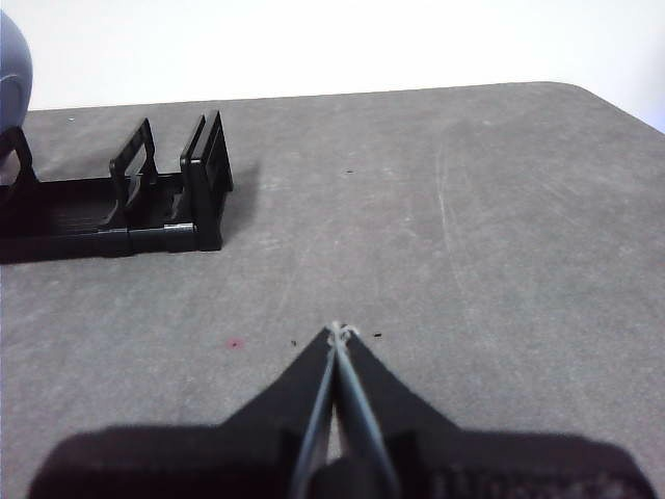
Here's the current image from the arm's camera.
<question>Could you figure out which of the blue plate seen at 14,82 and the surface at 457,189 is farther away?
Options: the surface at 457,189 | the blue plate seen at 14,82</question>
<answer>the surface at 457,189</answer>
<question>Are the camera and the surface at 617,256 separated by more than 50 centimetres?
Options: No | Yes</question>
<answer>No</answer>
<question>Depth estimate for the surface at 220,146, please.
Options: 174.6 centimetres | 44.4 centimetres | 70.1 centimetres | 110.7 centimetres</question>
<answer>44.4 centimetres</answer>
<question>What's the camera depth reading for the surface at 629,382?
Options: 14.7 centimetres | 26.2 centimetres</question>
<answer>26.2 centimetres</answer>
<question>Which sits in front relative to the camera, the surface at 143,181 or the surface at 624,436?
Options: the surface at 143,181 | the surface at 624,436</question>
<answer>the surface at 624,436</answer>
